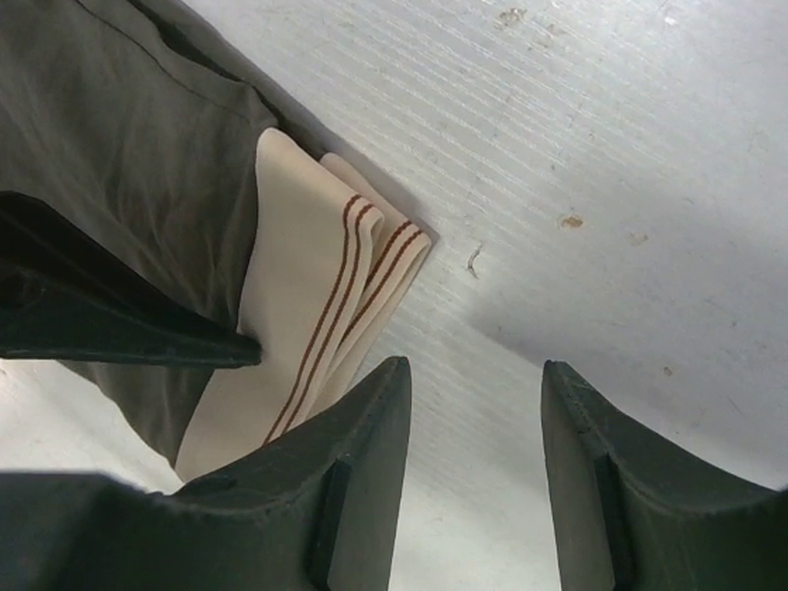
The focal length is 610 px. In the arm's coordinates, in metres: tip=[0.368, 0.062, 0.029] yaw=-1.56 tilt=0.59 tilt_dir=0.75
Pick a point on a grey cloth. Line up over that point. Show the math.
Grey cloth: pixel (78, 99)
Where the gripper would land: (501, 341)
Gap right in the picture ≈ -0.135 m
Gap up in the picture ≈ 0.055 m
Picture right, in the arm's axes = (cos(yaw), sin(yaw)) = (cos(-1.56), sin(-1.56)) = (0.011, -1.000)
Picture up, in the arm's axes = (-sin(yaw), cos(yaw)) = (1.000, 0.011)
Move = gap right × picture right + gap up × picture up = -0.135 × (0.011, -1.000) + 0.055 × (1.000, 0.011) = (0.054, 0.136) m
Goal = tip + move = (0.368, 0.062) + (0.054, 0.136) = (0.422, 0.198) m
Distance to move = √(0.054² + 0.136²) = 0.146 m
Lined up before moving (within 0.02 m)? 0.146 ≥ 0.02, so no
